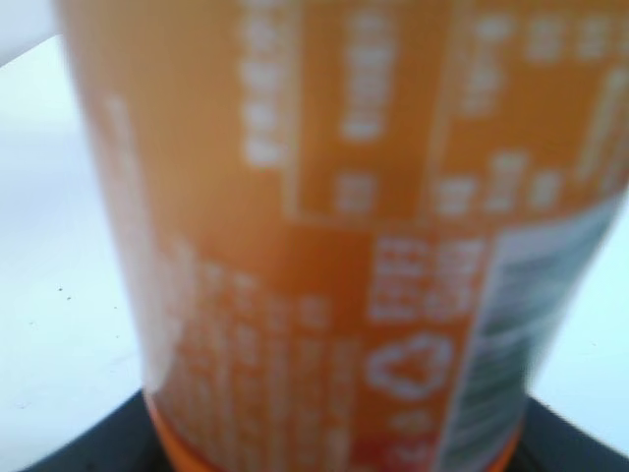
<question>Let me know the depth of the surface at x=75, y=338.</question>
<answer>about 20.5 cm</answer>
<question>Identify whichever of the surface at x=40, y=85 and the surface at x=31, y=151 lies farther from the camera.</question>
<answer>the surface at x=40, y=85</answer>
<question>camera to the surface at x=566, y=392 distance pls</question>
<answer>about 17.2 cm</answer>
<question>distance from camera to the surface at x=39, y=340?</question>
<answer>about 20.5 cm</answer>
